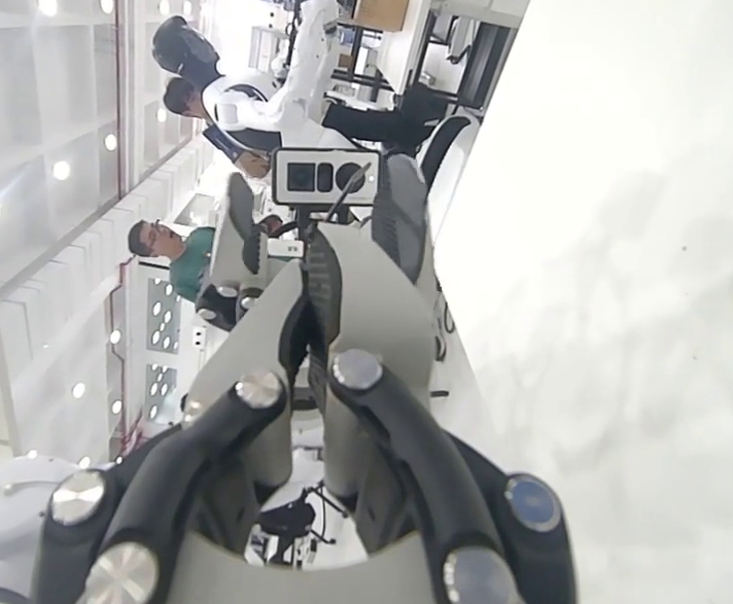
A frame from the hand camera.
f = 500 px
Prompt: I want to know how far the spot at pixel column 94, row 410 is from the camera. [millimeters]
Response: 5090

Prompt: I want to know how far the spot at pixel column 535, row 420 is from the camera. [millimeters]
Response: 340

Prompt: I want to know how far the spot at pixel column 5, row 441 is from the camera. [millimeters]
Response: 3814

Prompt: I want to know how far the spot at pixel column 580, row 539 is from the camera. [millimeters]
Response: 280

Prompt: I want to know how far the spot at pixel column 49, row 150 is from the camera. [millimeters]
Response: 3955

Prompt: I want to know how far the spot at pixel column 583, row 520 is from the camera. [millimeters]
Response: 280

